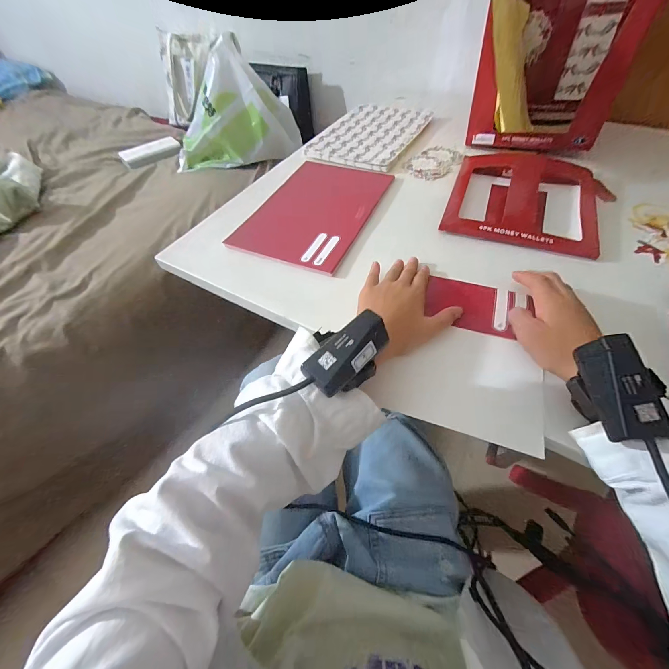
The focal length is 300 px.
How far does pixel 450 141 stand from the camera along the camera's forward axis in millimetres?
586

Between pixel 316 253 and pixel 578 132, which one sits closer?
pixel 316 253

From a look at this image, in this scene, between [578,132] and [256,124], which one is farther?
[256,124]

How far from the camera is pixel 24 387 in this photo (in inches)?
19.46

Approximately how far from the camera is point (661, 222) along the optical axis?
41.2 cm

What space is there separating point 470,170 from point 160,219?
660 millimetres

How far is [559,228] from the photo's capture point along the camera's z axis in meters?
0.407

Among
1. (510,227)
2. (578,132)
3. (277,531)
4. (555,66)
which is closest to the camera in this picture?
(277,531)

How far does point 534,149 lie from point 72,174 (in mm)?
1132

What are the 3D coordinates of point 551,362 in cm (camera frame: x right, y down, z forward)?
(19.7, 2.5, 27.1)

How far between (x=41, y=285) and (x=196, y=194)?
1.239ft

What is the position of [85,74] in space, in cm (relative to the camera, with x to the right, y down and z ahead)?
(-110.5, -115.5, 132.4)

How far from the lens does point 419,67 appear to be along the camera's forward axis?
0.727 metres

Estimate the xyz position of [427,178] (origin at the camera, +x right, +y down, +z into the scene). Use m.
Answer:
(0.158, -0.266, 0.508)

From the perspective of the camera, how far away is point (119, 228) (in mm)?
692

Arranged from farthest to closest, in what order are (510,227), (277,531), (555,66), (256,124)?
1. (256,124)
2. (555,66)
3. (510,227)
4. (277,531)

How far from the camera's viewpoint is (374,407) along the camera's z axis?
24.8 centimetres

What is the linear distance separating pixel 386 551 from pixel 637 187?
25.42 inches

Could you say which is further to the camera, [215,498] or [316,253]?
[316,253]

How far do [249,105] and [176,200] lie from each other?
28.4 centimetres

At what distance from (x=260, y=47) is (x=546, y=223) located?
89.7cm

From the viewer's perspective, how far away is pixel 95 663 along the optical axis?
0.129 meters

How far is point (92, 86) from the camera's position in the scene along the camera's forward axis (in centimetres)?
131.3
